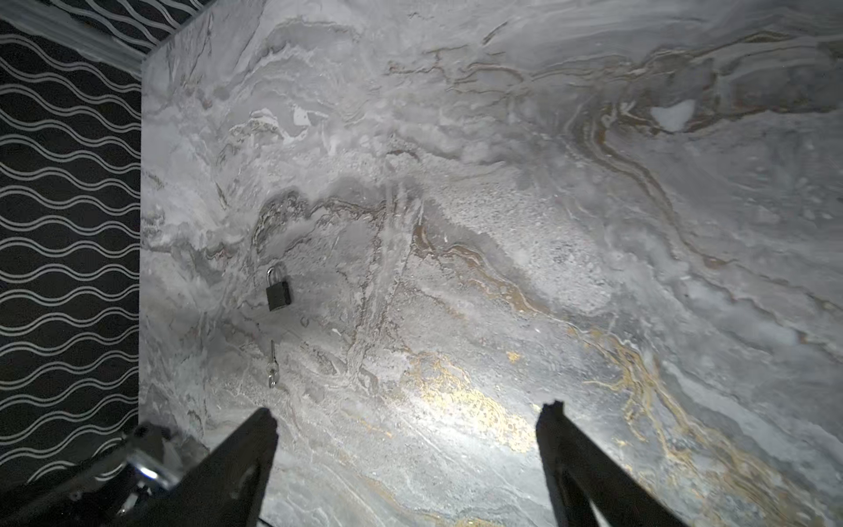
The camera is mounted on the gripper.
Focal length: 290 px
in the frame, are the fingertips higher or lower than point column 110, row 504 Higher.
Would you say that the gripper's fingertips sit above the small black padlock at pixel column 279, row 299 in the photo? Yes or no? No.
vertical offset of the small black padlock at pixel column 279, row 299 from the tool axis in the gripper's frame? 4.7 inches down.
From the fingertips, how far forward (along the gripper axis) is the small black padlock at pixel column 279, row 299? 9.5 inches.
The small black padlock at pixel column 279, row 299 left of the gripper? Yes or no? Yes.
